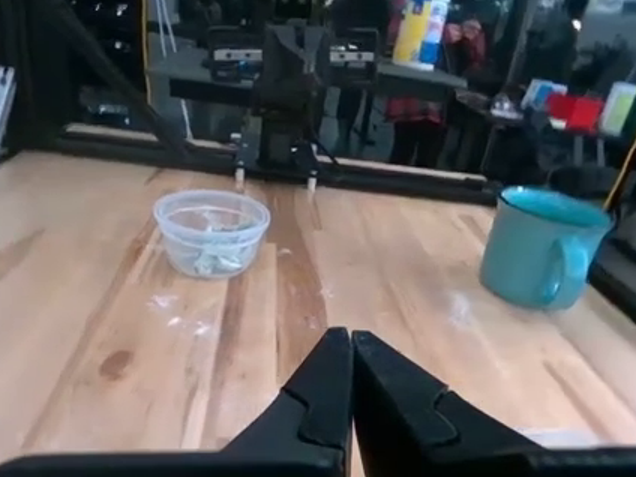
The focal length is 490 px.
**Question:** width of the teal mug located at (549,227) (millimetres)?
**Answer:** 97 mm

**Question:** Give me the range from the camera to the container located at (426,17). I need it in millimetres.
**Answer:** 1227 mm

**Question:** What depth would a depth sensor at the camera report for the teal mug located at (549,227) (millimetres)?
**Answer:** 444 mm

